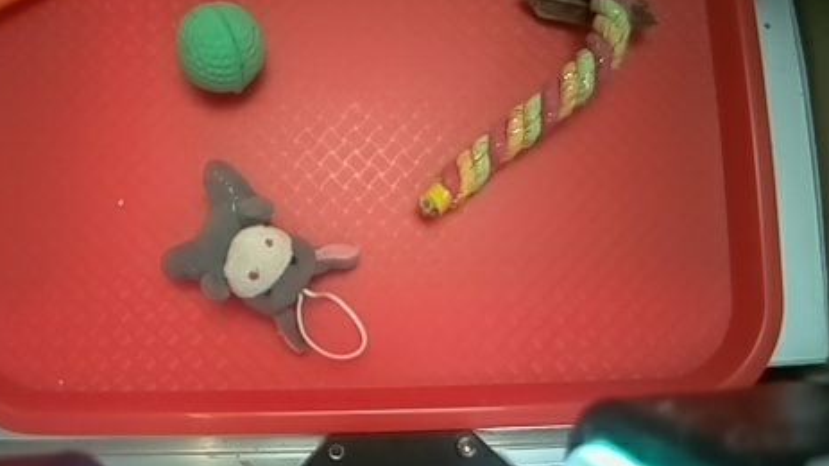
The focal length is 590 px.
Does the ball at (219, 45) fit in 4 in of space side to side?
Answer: Yep.
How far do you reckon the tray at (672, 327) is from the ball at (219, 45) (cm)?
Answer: About 24.2 cm.
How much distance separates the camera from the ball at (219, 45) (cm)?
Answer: About 25.1 cm.
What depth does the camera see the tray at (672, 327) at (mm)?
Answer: About 274 mm.
